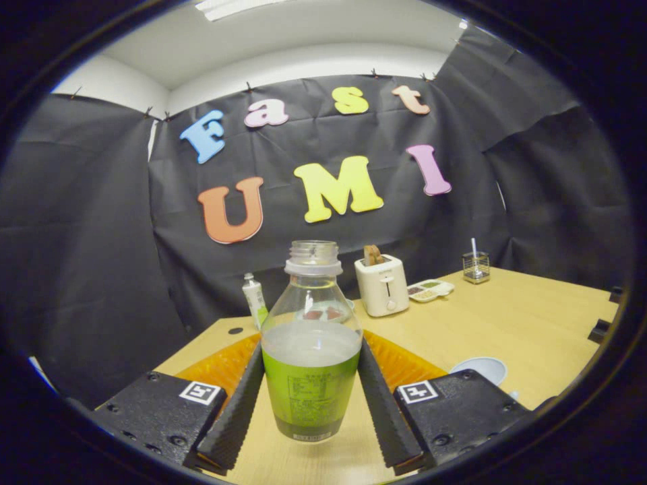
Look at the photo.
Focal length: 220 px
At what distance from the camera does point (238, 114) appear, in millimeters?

920 mm.

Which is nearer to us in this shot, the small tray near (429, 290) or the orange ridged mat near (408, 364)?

The orange ridged mat.

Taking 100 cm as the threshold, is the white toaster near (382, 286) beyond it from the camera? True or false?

False.

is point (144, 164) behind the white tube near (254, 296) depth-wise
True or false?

True.

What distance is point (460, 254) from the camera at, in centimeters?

88.9 cm.

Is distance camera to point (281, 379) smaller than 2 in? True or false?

False.

